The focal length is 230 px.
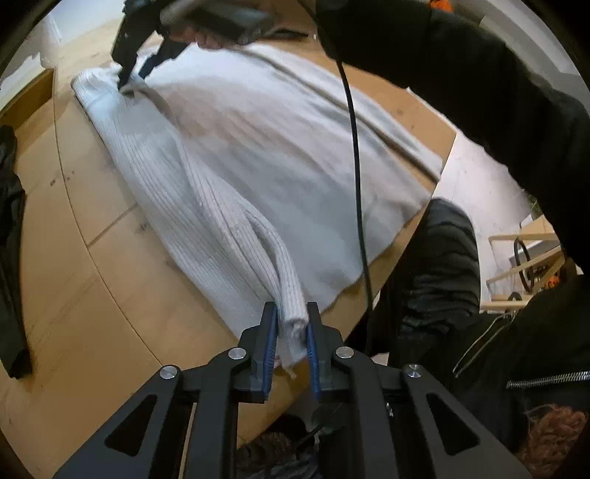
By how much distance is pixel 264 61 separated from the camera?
292mm

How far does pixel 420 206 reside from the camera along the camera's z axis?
0.231m

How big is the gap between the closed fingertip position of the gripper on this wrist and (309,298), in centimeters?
4.3

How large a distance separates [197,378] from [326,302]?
124 mm

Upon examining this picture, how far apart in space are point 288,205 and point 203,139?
0.118 metres

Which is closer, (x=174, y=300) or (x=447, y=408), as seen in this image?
(x=447, y=408)

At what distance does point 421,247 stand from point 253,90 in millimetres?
307

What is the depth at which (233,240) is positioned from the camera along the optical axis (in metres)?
0.128

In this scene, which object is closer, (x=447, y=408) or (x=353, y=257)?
(x=447, y=408)

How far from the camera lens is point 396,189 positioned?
23.0 centimetres

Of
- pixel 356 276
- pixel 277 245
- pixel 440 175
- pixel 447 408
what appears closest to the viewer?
pixel 447 408

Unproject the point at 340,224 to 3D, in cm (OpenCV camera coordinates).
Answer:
(4.2, -2.3, 19.9)

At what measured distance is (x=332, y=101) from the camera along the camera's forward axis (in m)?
0.270

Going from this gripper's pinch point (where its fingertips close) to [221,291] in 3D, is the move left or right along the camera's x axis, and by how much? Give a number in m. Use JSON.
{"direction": "left", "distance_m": 0.046}

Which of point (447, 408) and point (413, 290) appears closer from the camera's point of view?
point (447, 408)

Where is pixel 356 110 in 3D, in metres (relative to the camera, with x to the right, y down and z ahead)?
(0.090, -0.201, 0.272)

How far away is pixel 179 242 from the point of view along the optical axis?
0.457 feet

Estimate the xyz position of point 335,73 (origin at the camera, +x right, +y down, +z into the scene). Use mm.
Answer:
(81, -341, 334)

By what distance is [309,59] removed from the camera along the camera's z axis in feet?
1.130

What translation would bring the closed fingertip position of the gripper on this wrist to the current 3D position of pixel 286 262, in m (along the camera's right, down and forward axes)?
(-0.004, -0.028, -0.001)

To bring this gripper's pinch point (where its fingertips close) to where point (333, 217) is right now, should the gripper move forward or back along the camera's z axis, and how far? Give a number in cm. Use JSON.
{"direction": "forward", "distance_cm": 6.9}

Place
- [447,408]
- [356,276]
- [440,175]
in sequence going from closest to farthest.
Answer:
[447,408] → [356,276] → [440,175]

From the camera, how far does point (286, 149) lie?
0.217 metres

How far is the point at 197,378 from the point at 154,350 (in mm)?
102

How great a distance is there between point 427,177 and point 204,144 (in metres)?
0.282

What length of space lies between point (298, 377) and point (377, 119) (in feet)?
1.097

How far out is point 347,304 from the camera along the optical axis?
180 mm
